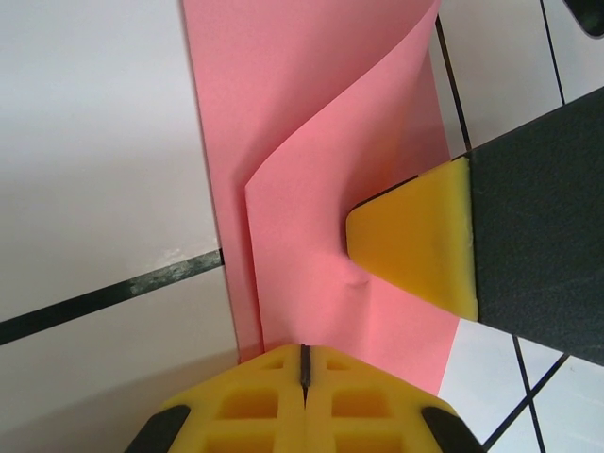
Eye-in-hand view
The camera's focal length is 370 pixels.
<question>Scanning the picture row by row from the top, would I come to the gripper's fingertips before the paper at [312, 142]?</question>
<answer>no</answer>
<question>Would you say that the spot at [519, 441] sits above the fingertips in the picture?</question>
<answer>no</answer>
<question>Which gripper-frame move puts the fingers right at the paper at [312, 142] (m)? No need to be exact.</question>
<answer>0.00 to the right; 0.05 up; 0.04 forward</answer>
